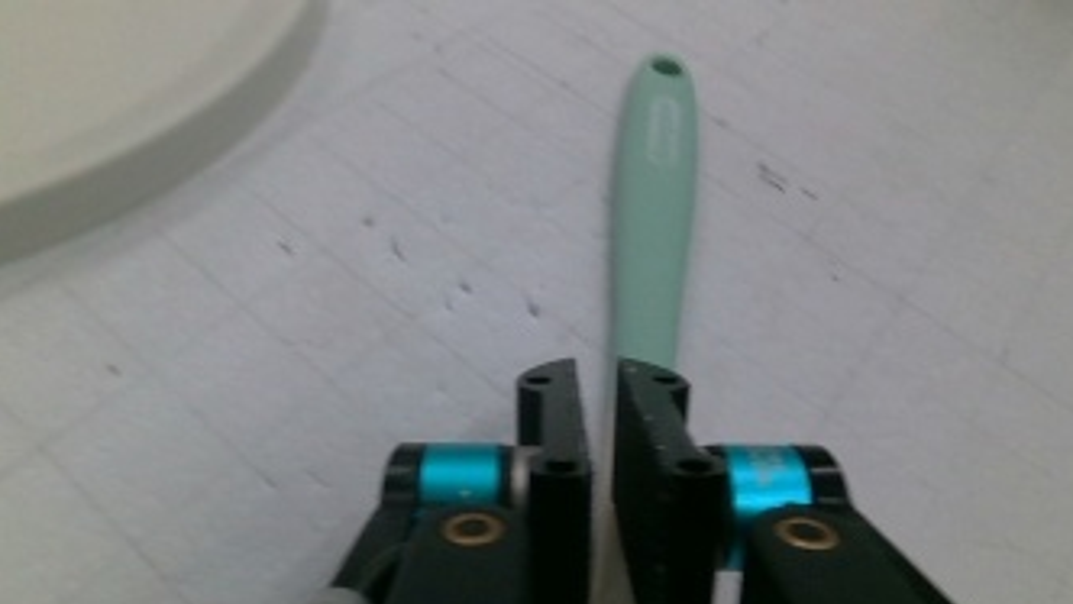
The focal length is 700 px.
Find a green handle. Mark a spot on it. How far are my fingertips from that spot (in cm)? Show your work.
Where the fingertips would meet: pixel (586, 433), depth ~ 11.4 cm
Green handle: pixel (657, 150), depth ~ 16.1 cm
Ahead = object depth - fingertip depth = 16.1 - 11.4 = 4.7 cm
Right of the fingertips ~ 2.0 cm
Down from the fingertips ~ -6.2 cm
Straight-line distance = sqrt(ahead**2 + right**2 + down**2) = sqrt(4.7**2 + 2.0**2 + (-6.2)**2) = 8.0 cm
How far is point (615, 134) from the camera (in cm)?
16.9
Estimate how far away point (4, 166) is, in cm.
12.5
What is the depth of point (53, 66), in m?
0.140
